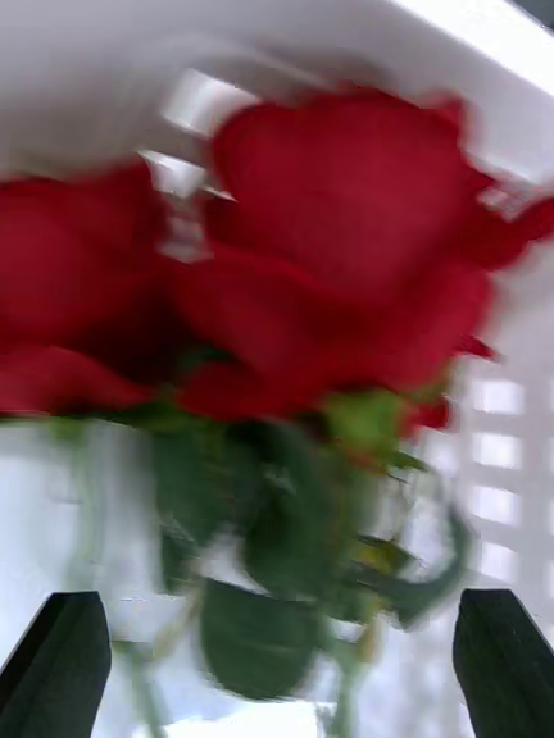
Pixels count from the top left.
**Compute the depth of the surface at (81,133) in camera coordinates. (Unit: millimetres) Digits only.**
137

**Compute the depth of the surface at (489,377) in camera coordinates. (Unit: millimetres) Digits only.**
262

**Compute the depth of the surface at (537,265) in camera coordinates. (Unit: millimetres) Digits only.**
223

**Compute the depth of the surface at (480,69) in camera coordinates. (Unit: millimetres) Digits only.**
116

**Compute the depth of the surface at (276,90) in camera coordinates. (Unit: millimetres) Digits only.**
123

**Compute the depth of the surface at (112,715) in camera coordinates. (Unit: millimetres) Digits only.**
185

